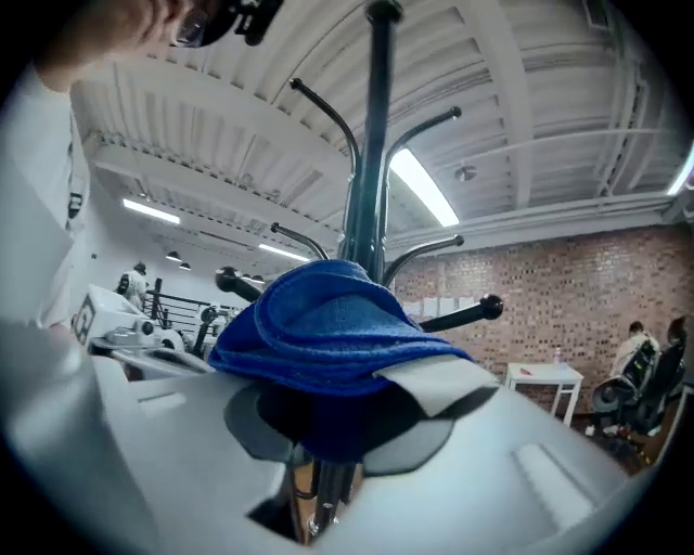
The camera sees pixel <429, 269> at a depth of 245 centimeters.
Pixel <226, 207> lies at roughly 204 centimeters from the camera.
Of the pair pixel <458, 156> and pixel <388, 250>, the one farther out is pixel <388, 250>.
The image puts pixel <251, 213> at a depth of 226 centimeters.
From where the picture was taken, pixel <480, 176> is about 140 centimeters away.
